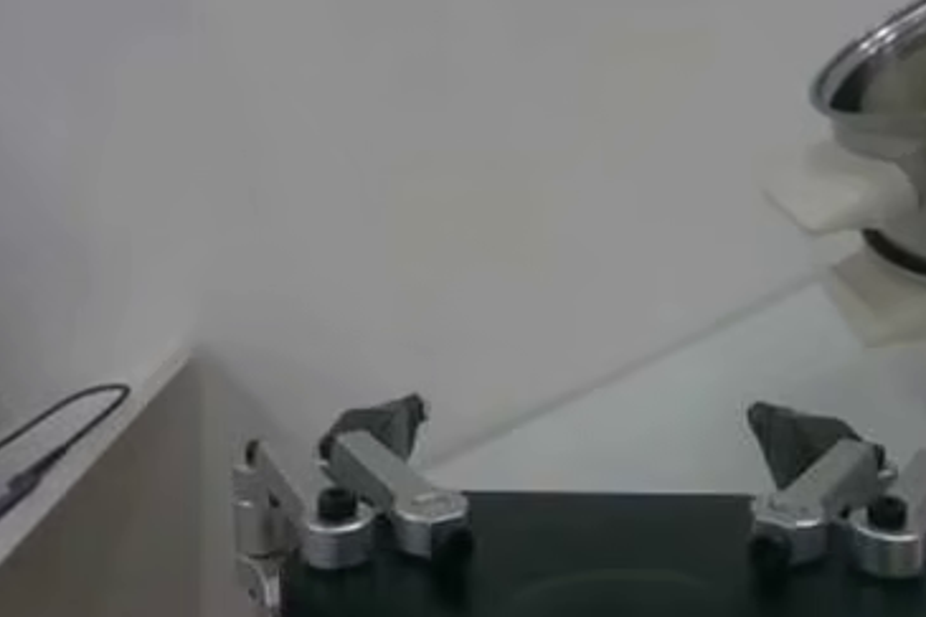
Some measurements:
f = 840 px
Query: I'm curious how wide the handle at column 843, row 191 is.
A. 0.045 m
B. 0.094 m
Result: A
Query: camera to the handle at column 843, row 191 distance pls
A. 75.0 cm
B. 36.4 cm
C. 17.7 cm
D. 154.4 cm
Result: B
